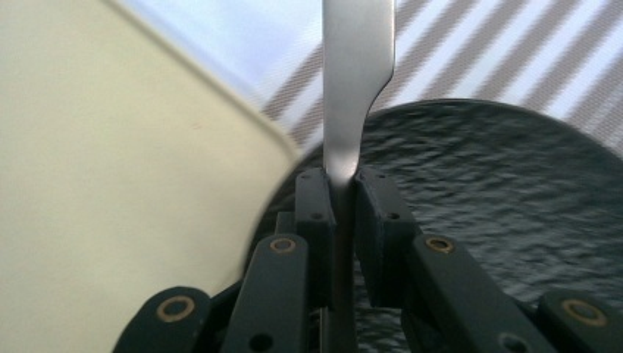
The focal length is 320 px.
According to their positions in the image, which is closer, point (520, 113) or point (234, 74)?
point (520, 113)

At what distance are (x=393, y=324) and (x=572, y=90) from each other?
0.524 ft

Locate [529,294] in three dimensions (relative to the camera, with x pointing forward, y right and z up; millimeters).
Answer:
(152, 105, -57)

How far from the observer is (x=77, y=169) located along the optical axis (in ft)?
0.669

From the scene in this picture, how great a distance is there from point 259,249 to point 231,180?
4.90 inches

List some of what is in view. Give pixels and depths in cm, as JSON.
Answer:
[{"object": "knife", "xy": [356, 81], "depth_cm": 9.1}]

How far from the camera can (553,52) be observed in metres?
0.179

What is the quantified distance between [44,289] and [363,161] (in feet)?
0.683

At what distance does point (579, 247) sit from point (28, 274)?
1.010 feet

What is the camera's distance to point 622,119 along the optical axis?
16.9 centimetres

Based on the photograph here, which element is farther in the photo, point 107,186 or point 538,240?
point 107,186

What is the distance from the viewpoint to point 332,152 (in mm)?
96

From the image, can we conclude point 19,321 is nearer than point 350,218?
No

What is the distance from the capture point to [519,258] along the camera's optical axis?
155 mm

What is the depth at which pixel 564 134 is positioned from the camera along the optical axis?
149 mm

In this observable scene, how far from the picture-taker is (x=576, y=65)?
0.579 ft

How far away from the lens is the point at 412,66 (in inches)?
7.38

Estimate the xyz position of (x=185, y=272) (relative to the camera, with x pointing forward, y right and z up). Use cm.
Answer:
(18.5, -7.3, -5.6)
